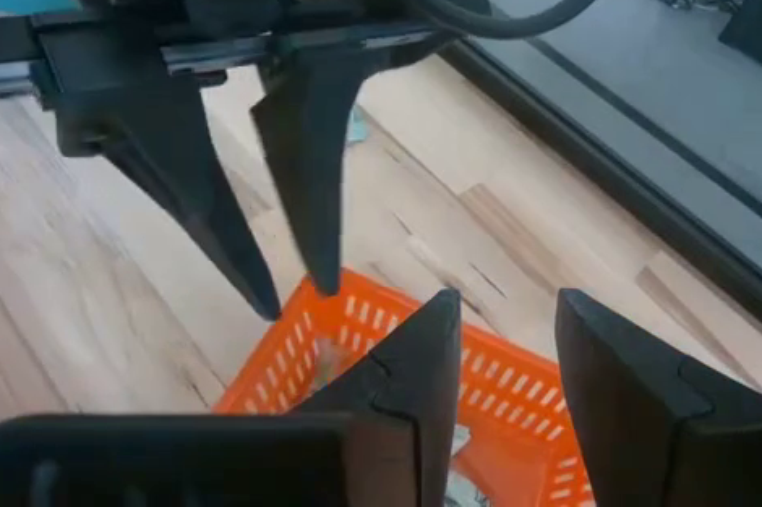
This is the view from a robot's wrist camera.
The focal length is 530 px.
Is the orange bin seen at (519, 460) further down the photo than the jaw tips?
yes
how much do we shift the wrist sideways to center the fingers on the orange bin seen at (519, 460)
0.7 in right
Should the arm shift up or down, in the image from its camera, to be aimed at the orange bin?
down
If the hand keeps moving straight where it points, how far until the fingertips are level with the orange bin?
approximately 3.9 in
